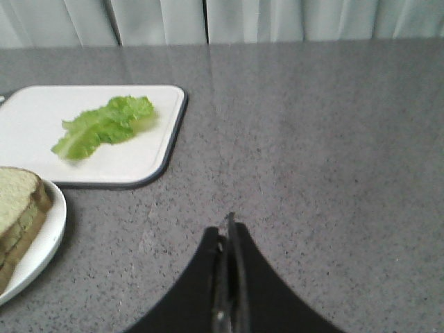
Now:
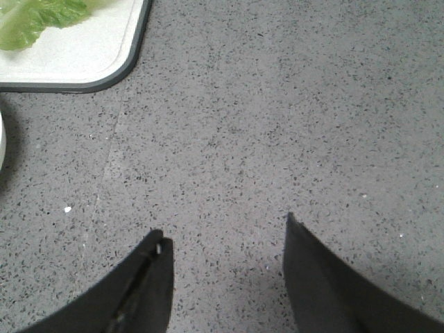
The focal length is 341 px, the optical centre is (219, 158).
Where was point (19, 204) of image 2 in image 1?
[71, 270]
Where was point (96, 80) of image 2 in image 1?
[136, 180]
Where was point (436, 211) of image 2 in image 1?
[396, 278]
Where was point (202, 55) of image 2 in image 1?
[216, 163]
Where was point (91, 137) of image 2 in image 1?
[130, 221]
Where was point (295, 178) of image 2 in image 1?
[286, 252]
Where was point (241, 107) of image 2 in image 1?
[244, 200]
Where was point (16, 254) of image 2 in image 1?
[66, 308]
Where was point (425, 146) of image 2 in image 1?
[386, 229]
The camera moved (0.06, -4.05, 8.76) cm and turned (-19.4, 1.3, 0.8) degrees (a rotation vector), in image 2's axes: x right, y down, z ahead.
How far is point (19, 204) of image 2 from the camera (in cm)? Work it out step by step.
Match in image 1: (71, 270)
Lens distortion: small
With the camera's turn undone = (71, 270) rotated by (19.4, -1.3, -0.8) degrees = (70, 153)
Shift in x = 70 - 19 = 51 px
Pixels from centre = 70 - 219 = -149 px
Depth = (focal length * move right - pixels from centre * move ahead) / shift = (341 * 0.06 - (-149) * 8.76) / 51 = (20.46 - (-1305.24)) / 51 = 1325.7 / 51 = 26.0 cm
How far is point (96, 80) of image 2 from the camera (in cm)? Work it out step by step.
Match in image 1: (136, 180)
Lens distortion: small
With the camera's turn undone = (136, 180) rotated by (19.4, -1.3, -0.8) degrees = (124, 63)
Shift in x = 124 - 96 = 28 px
Pixels from centre = 124 - 219 = -95 px
Depth = (focal length * move right - pixels from centre * move ahead) / shift = (341 * 0.06 - (-95) * 8.76) / 28 = (20.46 - (-832.2)) / 28 = 852.66 / 28 = 30.5 cm
